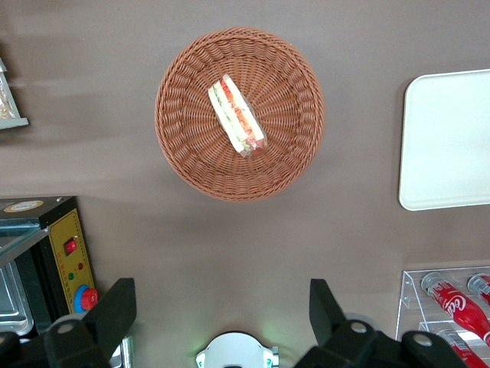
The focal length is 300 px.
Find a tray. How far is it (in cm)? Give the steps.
Location: (445, 172)
Edges: (444, 73), (444, 207)
Span in pixels = 207 - 73 = 134 px
Physical span ~ 26.4 cm
Distance = focal length * physical span / span in pixels = 300 * 26.4 / 134 = 59.1 cm
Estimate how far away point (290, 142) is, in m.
0.564
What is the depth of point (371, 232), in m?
0.639
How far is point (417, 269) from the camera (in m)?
0.667
